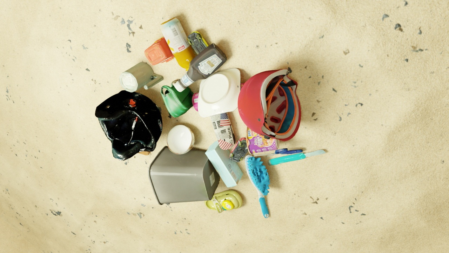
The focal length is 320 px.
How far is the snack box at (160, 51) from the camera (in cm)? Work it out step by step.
Edge pixels: (147, 59), (169, 47)
Actual size ≈ 8.5 cm
Apparent size = √((169 − 147)² + (59 − 47)²) = 25 px
Depth = focal length × actual size / apparent size = 320 × 8.5 / 25 = 108.8 cm
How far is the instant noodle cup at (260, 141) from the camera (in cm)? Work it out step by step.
Edge pixels: (246, 136), (277, 148)
Actual size ≈ 11.5 cm
Apparent size = √((277 − 246)² + (148 − 136)²) = 33 px
Depth = focal length × actual size / apparent size = 320 × 11.5 / 33 = 111.5 cm
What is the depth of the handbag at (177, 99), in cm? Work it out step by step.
Edge pixels: (160, 93), (193, 93)
Actual size ≈ 11.6 cm
Apparent size = 193 − 160 = 33 px
Depth = focal length × actual size / apparent size = 320 × 11.6 / 33 = 112.5 cm
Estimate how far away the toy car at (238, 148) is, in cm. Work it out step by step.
Edge pixels: (246, 138), (231, 160)
Actual size ≈ 9.7 cm
Apparent size = √((246 − 231)² + (160 − 138)²) = 27 px
Depth = focal length × actual size / apparent size = 320 × 9.7 / 27 = 115.0 cm
